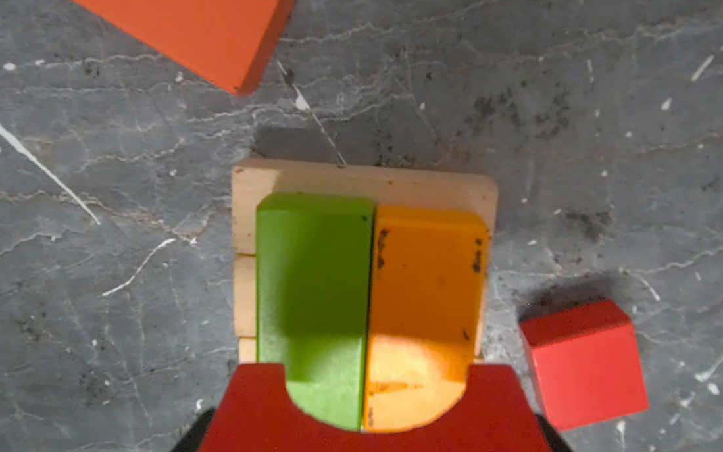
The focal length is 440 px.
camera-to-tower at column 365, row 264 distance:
11.3 cm
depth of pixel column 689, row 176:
13.0 cm
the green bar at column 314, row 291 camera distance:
11.7 cm
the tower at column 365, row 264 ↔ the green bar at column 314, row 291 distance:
1.5 cm
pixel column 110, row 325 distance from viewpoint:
15.8 cm
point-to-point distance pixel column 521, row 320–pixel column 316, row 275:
7.4 cm
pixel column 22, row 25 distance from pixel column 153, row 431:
13.3 cm
